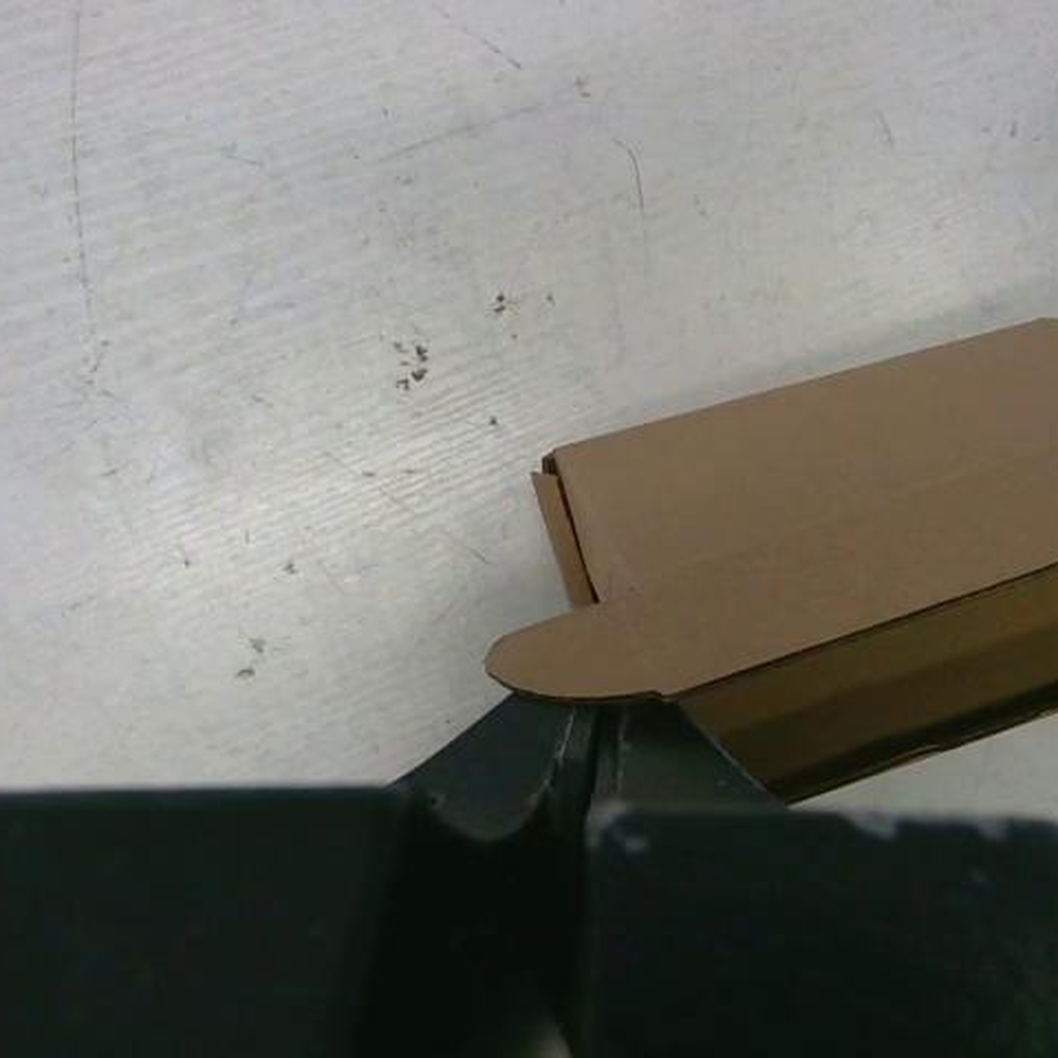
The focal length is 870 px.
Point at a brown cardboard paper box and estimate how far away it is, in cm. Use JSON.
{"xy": [880, 563], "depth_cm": 11.1}
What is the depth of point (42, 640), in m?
0.195
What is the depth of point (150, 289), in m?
0.199
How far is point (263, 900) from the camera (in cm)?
3.1
